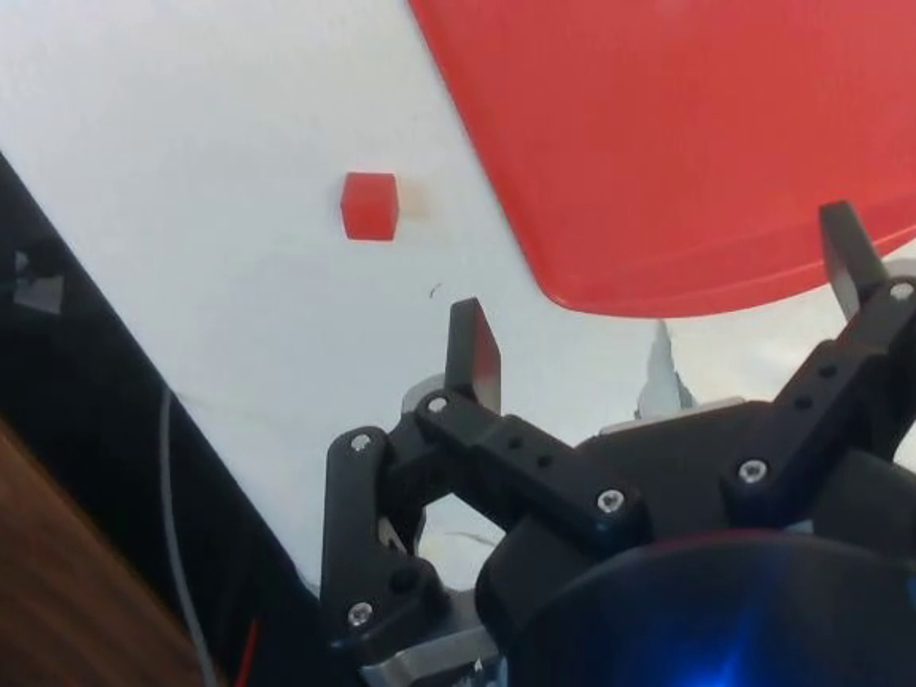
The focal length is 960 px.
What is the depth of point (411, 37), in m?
0.519
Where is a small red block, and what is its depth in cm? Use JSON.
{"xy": [369, 205], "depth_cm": 56.8}
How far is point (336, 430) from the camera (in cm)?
76.5
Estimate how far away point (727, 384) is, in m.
0.702
